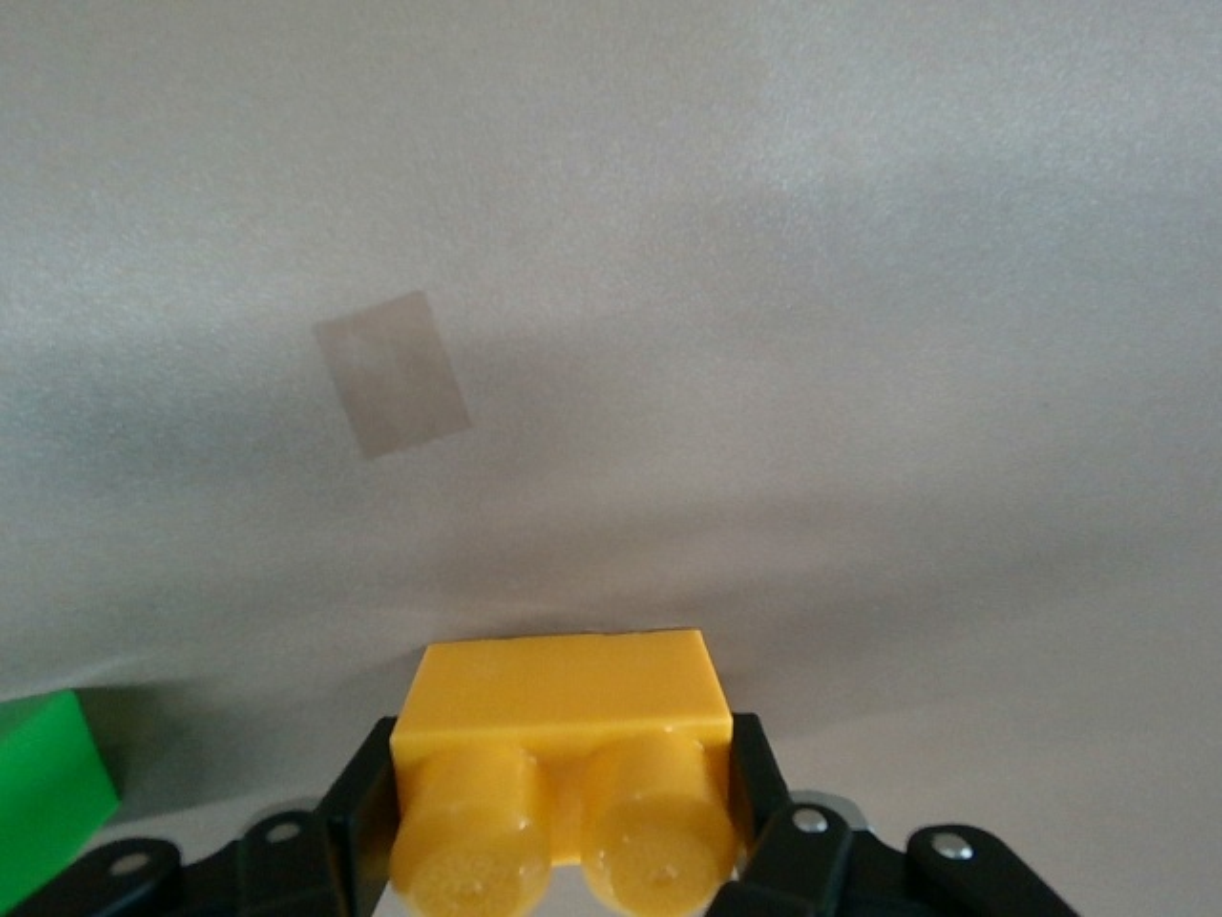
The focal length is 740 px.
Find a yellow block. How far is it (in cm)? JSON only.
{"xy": [545, 749], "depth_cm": 13.5}
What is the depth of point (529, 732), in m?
0.13
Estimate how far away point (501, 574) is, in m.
0.17
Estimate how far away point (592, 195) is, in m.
0.15
